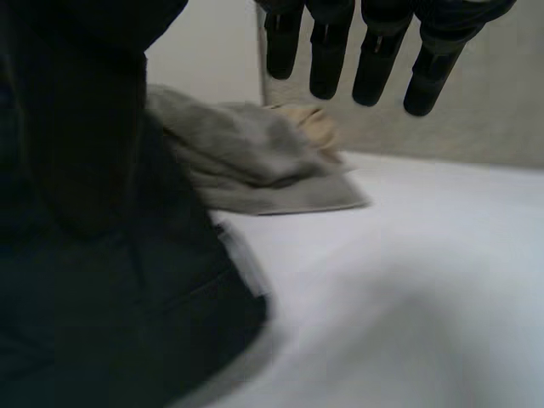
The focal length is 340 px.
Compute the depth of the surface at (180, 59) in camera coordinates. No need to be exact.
That's 78 cm.
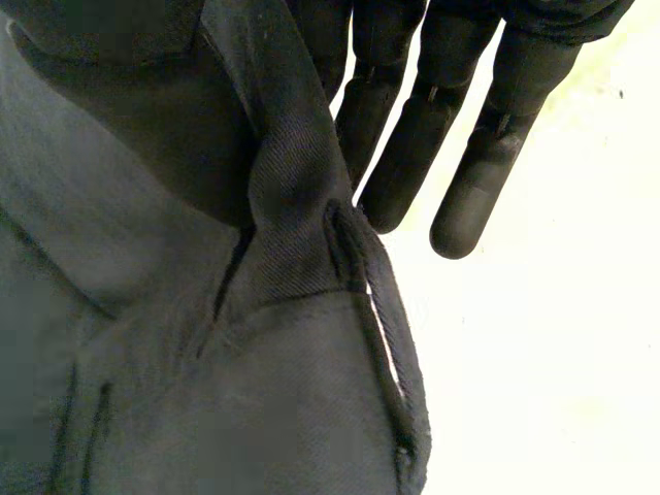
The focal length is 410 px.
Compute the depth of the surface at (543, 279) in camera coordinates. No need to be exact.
That's 58 cm.
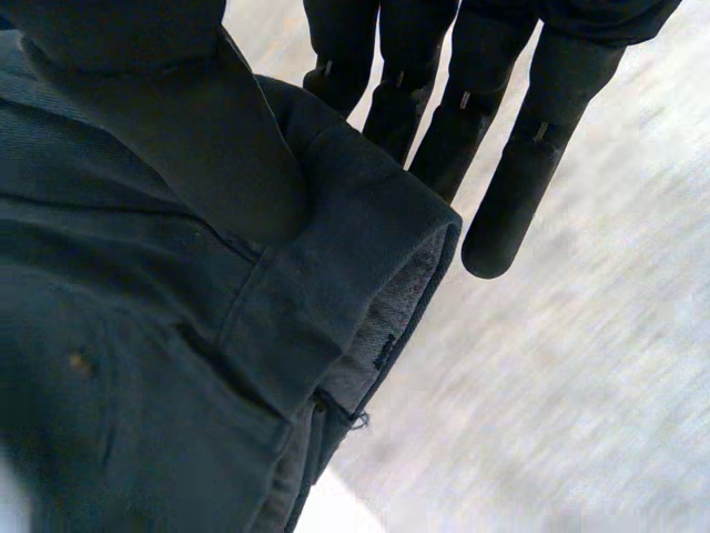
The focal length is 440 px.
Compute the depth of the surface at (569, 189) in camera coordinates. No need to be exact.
That's 52 cm.
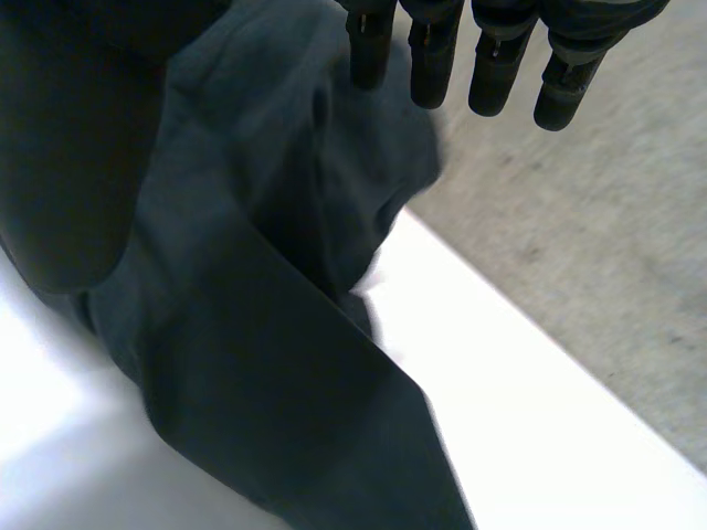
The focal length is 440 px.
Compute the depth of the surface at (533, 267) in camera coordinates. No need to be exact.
That's 63 cm.
